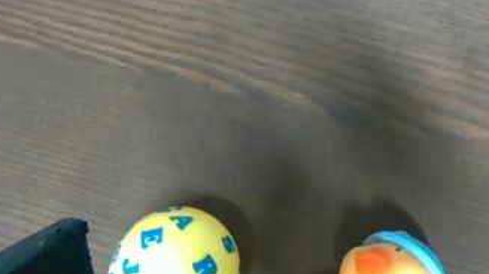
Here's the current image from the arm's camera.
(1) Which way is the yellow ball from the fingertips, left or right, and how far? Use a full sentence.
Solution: The sideways correction needed to align the end effector with the yellow ball is 66 millimeters to the left.
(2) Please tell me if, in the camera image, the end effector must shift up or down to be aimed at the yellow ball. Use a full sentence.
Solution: In image space, the end effector points at the yellow ball after moving down.
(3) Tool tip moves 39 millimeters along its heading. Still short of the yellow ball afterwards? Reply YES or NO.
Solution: YES
